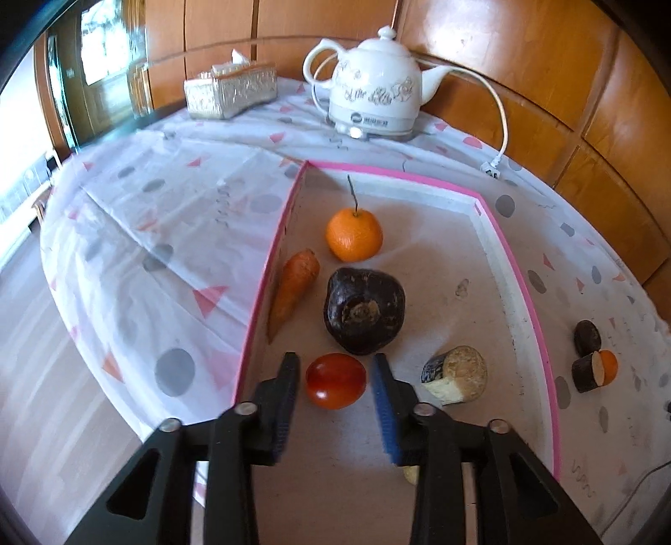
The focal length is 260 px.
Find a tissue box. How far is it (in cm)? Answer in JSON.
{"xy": [220, 93], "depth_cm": 32.2}
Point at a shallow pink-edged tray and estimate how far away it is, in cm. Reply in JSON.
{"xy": [334, 481], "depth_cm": 10.7}
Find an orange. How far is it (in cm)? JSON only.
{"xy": [355, 237], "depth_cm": 17.0}
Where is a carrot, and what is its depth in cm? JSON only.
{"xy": [301, 269], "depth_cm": 15.7}
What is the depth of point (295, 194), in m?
0.198
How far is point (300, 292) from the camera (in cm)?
15.7
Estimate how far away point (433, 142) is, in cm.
37.4
